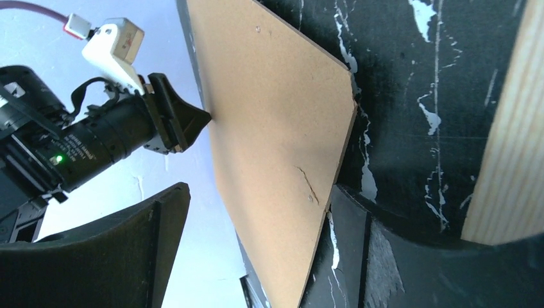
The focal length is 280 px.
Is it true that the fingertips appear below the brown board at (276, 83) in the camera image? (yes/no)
Yes

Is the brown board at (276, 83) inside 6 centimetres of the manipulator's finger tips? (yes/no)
No

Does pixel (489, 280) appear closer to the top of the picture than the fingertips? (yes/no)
No

